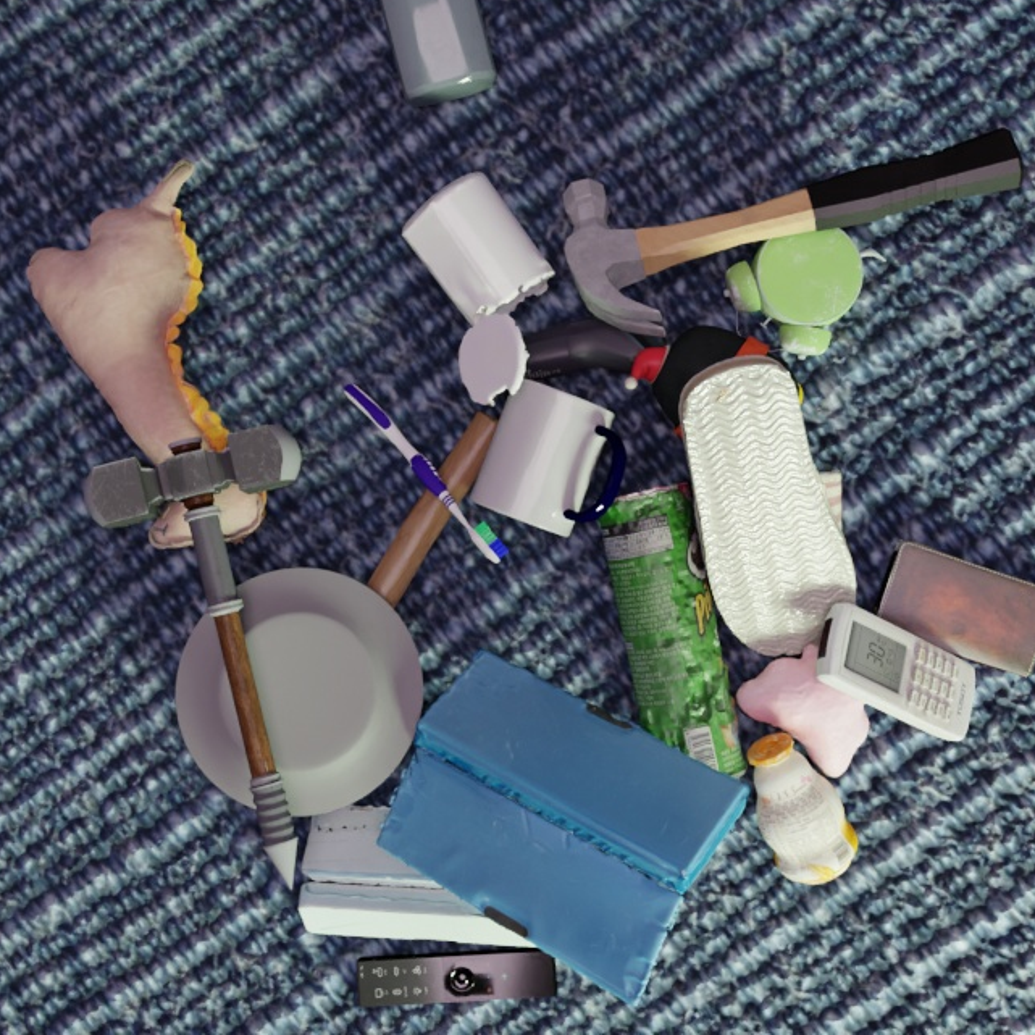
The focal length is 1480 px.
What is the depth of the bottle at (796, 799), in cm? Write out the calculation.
Edges: (768, 734), (829, 882)
Real size across the view ~ 11.7 cm
Size in the image = sqrt((829 - 768)**2 + (882 - 734)**2) = 160 px
Distance = focal length * real size / size in the image = 1480 * 11.7 / 160 = 108.2 cm
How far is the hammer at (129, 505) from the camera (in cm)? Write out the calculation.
Edges: (88, 474), (296, 878)
Real size across the view ~ 32.1 cm
Size in the image = sqrt((296 - 88)**2 + (878 - 474)**2) = 454 px
Distance = focal length * real size / size in the image = 1480 * 32.1 / 454 = 104.6 cm
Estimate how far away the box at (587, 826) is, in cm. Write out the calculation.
Edges: (417, 729), (694, 883)
Real size across the view ~ 22.1 cm
Size in the image = sqrt((694 - 417)**2 + (883 - 729)**2) = 317 px
Distance = focal length * real size / size in the image = 1480 * 22.1 / 317 = 103.2 cm
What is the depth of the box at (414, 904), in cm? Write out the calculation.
Edges: (303, 926), (531, 941)
Real size across the view ~ 17.0 cm
Size in the image = sqrt((531 - 303)**2 + (941 - 926)**2) = 228 px
Distance = focal length * real size / size in the image = 1480 * 17.0 / 228 = 110.4 cm
